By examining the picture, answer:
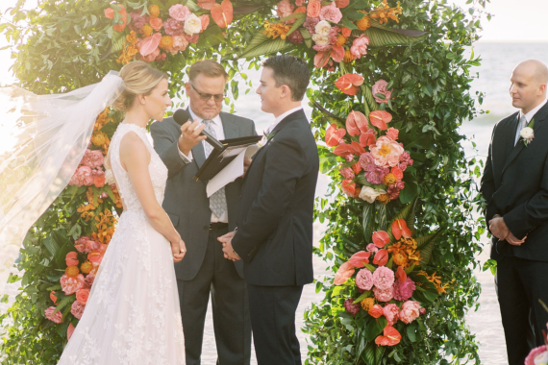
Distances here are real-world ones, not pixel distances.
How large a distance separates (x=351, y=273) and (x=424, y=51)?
1.42 metres

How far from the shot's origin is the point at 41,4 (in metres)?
5.42

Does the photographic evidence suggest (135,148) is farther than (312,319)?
No

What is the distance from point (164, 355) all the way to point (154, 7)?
2.12 m

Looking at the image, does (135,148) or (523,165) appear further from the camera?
(523,165)

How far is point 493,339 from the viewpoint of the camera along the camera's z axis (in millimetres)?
8709

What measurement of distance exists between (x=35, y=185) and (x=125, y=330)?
101 cm

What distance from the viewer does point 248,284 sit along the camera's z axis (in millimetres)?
4753

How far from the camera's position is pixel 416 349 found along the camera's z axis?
18.3 feet

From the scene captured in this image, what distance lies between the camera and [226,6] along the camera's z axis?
17.7ft

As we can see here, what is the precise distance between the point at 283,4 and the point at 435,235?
171 cm

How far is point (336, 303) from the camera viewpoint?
18.7ft

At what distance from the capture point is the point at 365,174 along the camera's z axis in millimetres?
5471

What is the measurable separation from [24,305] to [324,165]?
2.12 metres

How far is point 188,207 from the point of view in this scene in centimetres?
529

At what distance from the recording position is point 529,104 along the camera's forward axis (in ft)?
18.7

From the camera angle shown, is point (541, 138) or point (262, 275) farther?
point (541, 138)

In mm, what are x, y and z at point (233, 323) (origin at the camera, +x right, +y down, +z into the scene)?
(-249, 857, 5362)

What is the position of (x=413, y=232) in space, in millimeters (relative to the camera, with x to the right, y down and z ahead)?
(863, 314, 5584)

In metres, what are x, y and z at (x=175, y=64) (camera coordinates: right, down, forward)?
(-0.63, -0.75, 5.58)

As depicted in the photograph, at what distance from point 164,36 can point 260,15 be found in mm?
641
